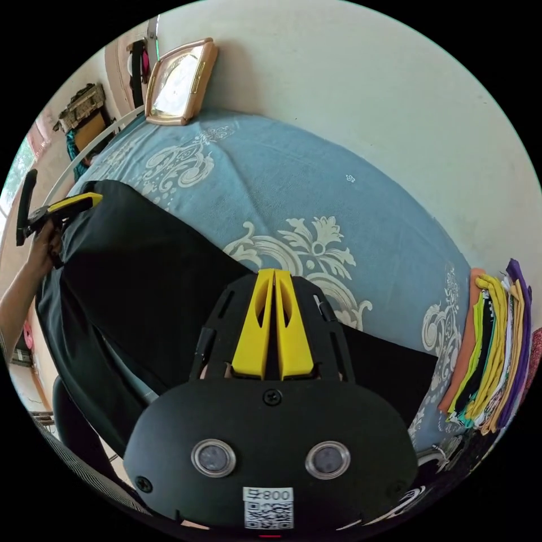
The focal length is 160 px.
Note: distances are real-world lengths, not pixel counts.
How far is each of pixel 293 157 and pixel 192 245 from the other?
322 mm

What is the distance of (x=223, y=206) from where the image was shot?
0.280 metres

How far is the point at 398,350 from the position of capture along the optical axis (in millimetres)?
227

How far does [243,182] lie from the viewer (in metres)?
0.299

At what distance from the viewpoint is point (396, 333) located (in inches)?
9.41

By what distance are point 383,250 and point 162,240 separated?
0.435m

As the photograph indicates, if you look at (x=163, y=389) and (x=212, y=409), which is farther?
(x=163, y=389)

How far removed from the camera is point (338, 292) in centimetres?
25.3

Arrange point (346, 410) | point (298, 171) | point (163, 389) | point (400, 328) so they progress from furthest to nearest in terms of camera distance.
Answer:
point (298, 171) > point (400, 328) > point (163, 389) > point (346, 410)

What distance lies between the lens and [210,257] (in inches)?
9.68

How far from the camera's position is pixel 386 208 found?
31.4 cm

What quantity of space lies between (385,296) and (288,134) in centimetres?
51.2

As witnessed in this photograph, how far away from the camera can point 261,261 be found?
10.08 inches

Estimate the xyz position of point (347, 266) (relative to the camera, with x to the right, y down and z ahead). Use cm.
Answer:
(13.2, -1.6, 26.6)

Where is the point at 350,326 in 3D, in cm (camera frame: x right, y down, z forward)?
(12.8, 8.4, 24.0)

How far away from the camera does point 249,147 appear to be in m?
0.336

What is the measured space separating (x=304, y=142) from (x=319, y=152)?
0.193 ft

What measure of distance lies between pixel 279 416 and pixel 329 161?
483 millimetres

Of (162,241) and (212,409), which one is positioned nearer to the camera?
(212,409)

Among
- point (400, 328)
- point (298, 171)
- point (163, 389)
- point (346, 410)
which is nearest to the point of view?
point (346, 410)

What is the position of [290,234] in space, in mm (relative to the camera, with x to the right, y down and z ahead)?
(30, -74, 273)

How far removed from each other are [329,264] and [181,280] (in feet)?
0.816
